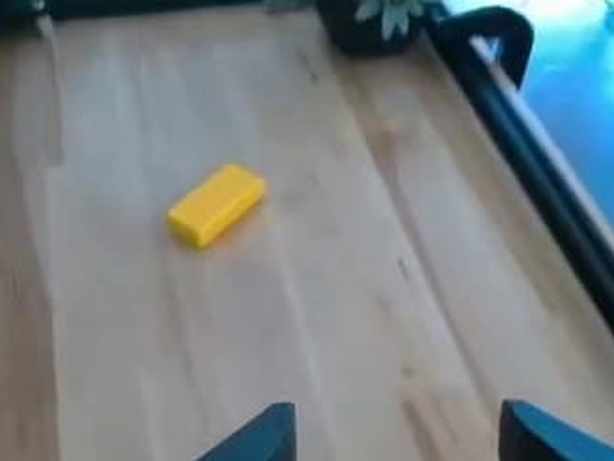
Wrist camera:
how much further does the gripper need to advance to be level with the small yellow block at x=221, y=200
Roughly is fine. Answer: 295 millimetres
I need to line up with the small yellow block at x=221, y=200. How far sideways? Roughly is fine. Answer: left: 92 millimetres
